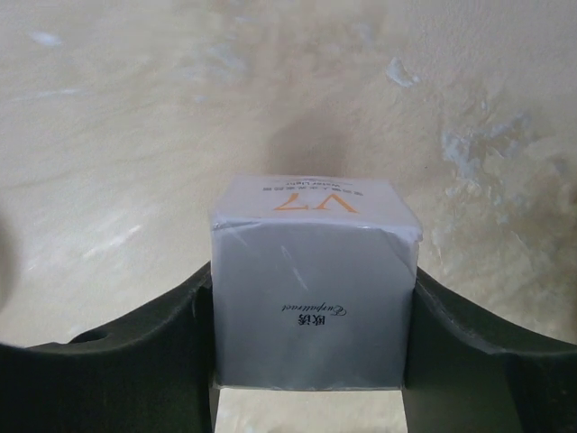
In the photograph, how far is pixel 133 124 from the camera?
16.2cm

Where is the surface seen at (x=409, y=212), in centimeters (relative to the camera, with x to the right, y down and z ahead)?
(3.5, -0.1, 11.1)

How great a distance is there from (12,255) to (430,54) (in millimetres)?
197

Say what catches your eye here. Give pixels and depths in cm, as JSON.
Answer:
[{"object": "small white cube box", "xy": [315, 271], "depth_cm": 10.2}]

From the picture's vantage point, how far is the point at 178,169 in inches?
6.63

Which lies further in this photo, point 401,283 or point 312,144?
point 312,144

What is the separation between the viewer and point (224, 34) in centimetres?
15.5

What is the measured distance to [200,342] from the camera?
99mm

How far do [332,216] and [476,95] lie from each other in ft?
0.360

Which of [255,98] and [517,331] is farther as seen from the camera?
[255,98]

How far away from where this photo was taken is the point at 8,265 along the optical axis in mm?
175

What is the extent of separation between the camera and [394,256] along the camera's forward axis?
0.101m

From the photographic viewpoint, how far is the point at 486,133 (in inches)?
6.74

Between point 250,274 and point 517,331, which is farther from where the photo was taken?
point 250,274

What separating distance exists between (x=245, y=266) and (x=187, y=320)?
2.0 cm

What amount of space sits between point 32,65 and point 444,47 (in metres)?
0.162

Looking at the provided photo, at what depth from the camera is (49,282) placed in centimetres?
17.9

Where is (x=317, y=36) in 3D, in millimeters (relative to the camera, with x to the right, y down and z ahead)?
(12, -72, 156)
